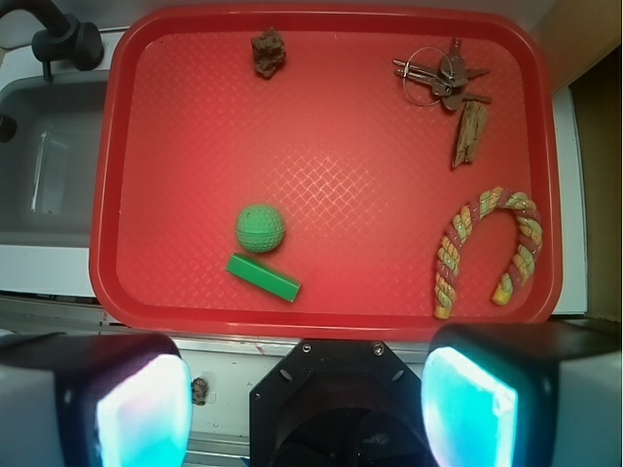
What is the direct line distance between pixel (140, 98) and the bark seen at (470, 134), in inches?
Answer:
Somewhere around 12.5 inches.
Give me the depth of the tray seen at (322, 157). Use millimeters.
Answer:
Close to 300 millimeters.
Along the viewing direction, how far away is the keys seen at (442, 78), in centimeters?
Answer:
That's 29.7 centimeters.
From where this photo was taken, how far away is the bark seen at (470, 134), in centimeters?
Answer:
The camera is 28.6 centimeters from the bark seen at (470, 134).
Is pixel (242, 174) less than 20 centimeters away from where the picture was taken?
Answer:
no
